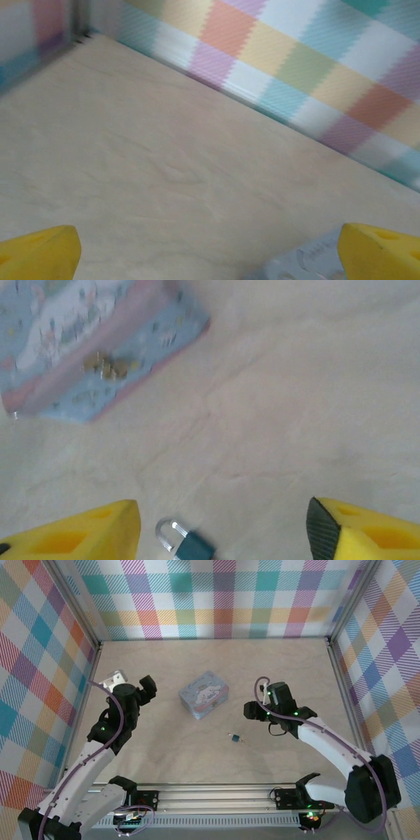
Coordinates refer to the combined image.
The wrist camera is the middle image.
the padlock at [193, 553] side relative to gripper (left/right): left
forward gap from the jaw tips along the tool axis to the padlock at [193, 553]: 0.072 metres
